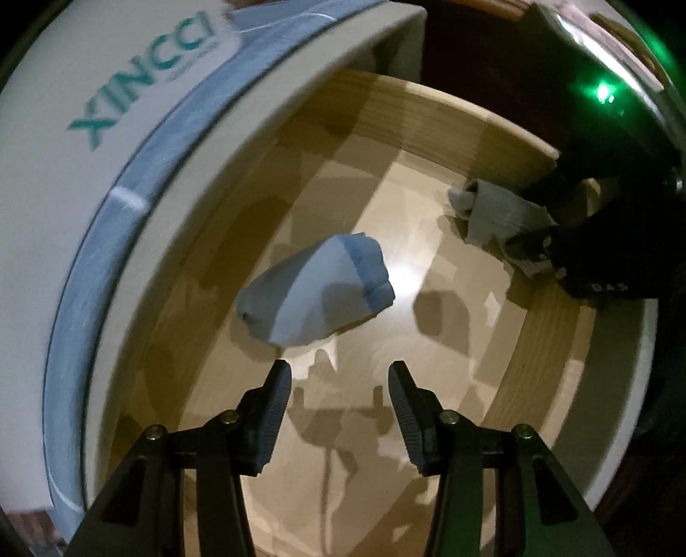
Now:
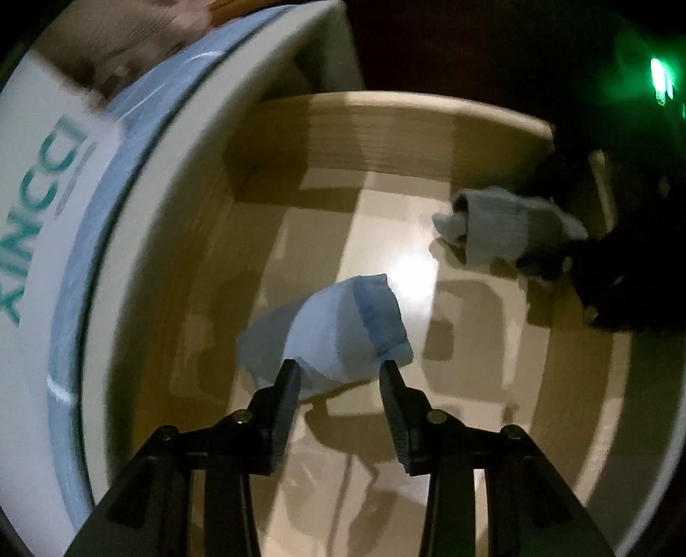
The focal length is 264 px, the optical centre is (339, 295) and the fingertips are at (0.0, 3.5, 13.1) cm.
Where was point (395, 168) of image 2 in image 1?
[425, 152]
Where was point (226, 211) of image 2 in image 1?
[267, 150]
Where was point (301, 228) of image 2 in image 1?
[332, 181]
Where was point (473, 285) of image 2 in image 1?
[468, 257]
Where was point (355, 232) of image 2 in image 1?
[378, 195]
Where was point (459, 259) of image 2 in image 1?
[461, 233]
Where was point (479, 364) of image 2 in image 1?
[461, 323]
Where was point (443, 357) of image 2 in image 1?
[431, 312]
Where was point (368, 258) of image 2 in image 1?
[385, 218]
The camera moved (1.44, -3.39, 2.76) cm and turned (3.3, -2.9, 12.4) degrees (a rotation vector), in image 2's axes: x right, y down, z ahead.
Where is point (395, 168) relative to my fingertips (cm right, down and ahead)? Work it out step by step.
Match in image 1: (425, 152)
Lens distortion: too large to triangulate
Depth by eye ≈ 18.7 cm
Right of the camera ≈ 4.4 cm
Down from the camera ≈ -10.0 cm
From the fingertips = (right, down, depth) − fingertips = (4.4, -10.0, 18.7) − (0.0, 3.5, 13.1) = (4.4, -13.5, 5.6) cm
Between the fingers? no
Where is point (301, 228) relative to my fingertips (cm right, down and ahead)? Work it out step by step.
Match in image 1: (332, 181)
Lens distortion: too large to triangulate
Depth by eye ≈ 19.8 cm
Right of the camera ≈ -2.9 cm
Down from the camera ≈ -5.2 cm
From the fingertips = (right, down, depth) − fingertips = (-2.9, -5.2, 19.8) − (0.0, 3.5, 13.1) = (-2.9, -8.7, 6.7) cm
Between the fingers? no
